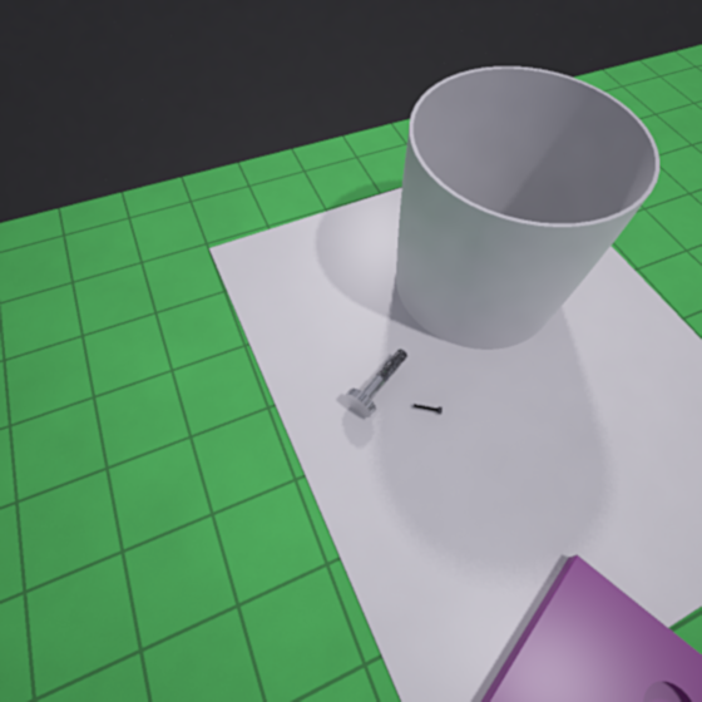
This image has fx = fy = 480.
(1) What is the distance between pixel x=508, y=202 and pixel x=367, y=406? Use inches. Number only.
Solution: 7.2
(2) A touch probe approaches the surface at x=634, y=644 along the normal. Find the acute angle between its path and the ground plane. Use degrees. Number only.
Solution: 90
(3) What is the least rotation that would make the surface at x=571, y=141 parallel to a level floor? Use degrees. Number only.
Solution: 89
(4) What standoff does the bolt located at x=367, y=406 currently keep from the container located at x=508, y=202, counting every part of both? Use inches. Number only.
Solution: 1.1
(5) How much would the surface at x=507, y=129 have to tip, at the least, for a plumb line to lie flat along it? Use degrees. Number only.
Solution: 2
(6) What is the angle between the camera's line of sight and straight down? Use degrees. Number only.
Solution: 30
